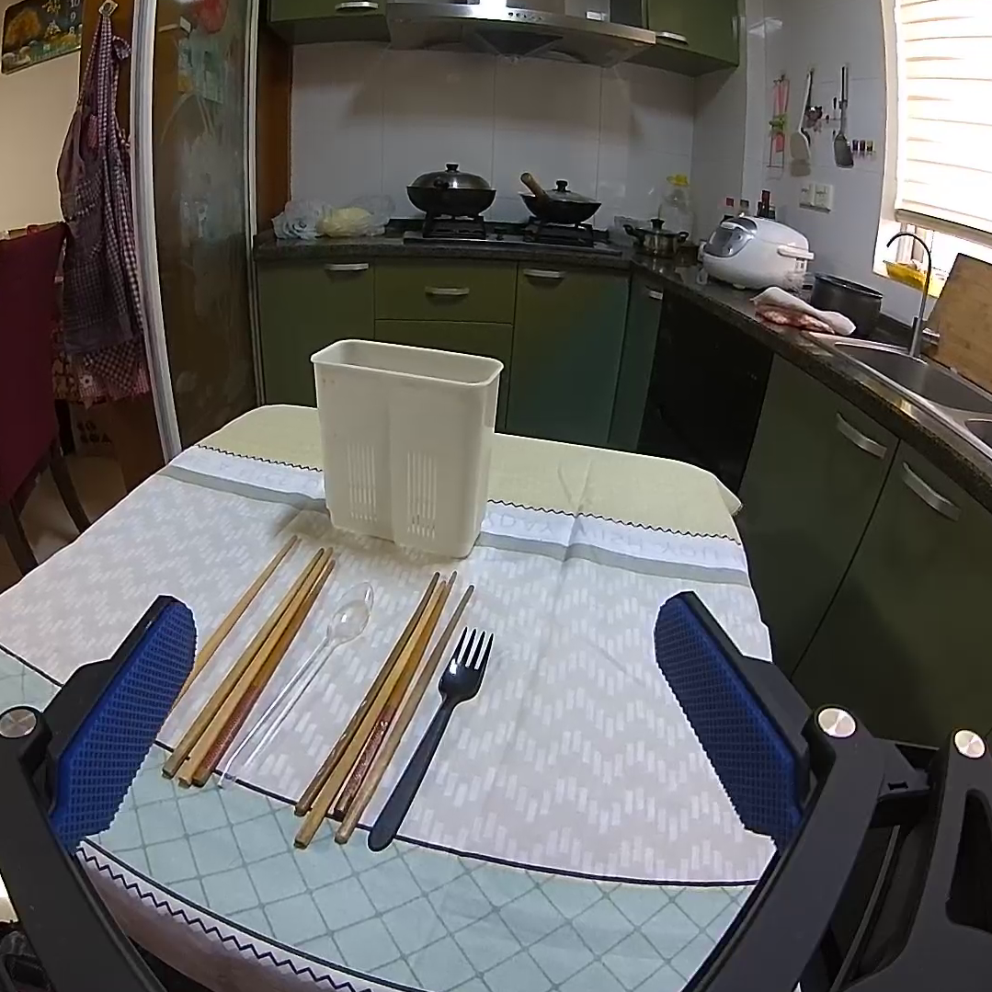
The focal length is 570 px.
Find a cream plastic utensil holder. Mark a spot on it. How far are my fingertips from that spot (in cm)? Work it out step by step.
Where the fingertips would meet: at (422, 605), depth ≈ 12.9 cm
Cream plastic utensil holder: at (404, 416), depth ≈ 42.2 cm
Ahead = object depth − fingertip depth = 42.2 − 12.9 = 29.3 cm
Right of the fingertips ≈ -1.1 cm
Down from the fingertips ≈ -6.1 cm
Total distance = √(ahead² + right² + down²) = √(29.3² + (-1.1)² + (-6.1)²) = 29.9 cm
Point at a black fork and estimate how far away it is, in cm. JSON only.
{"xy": [461, 681], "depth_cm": 34.8}
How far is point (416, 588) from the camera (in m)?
0.433
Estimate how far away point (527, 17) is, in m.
1.454
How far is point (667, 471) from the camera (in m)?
0.608
